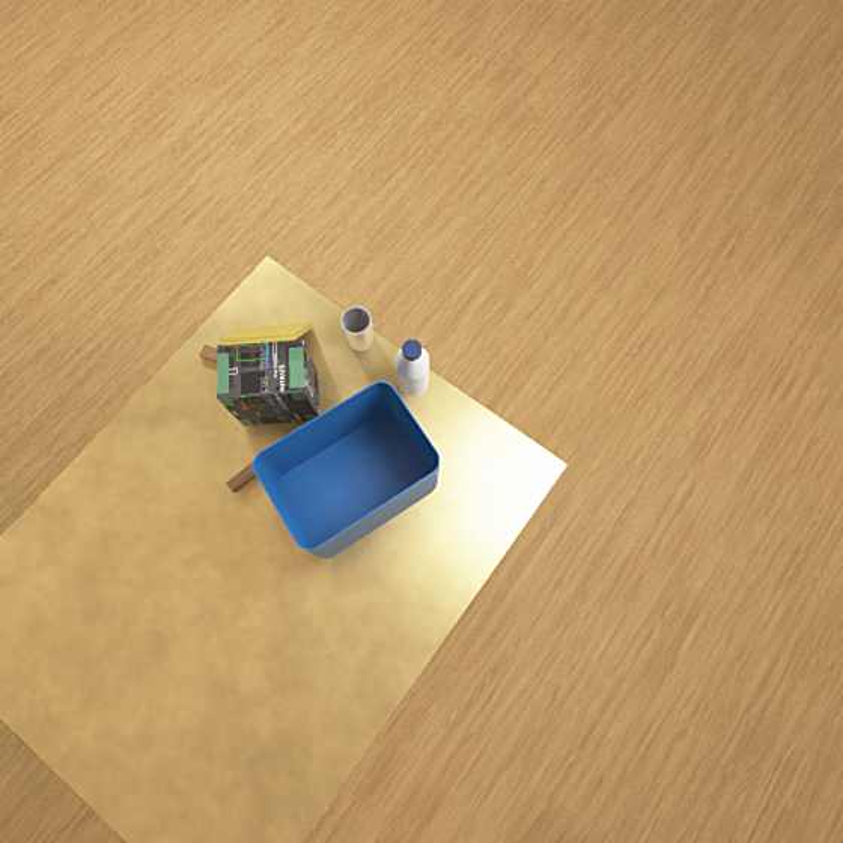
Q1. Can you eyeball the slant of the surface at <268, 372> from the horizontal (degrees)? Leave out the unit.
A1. 0

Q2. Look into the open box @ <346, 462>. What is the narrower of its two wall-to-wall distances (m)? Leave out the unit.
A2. 0.155

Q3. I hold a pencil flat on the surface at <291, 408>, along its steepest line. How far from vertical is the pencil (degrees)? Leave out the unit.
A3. 0

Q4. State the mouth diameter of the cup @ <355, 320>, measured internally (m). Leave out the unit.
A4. 0.045

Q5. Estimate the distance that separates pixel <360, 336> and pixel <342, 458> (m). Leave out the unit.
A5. 0.203

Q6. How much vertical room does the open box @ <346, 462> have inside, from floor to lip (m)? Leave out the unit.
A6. 0.148

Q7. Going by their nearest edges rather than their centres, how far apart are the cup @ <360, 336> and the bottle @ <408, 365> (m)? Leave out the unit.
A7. 0.072

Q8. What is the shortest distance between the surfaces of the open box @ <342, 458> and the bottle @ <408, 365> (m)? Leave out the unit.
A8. 0.040

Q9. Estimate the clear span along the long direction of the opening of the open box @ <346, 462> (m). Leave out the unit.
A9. 0.225

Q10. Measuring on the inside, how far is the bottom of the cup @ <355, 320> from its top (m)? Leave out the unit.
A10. 0.071

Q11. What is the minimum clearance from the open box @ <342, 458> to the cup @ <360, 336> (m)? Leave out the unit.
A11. 0.117

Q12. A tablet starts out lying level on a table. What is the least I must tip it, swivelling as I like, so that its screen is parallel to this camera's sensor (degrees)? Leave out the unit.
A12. 17

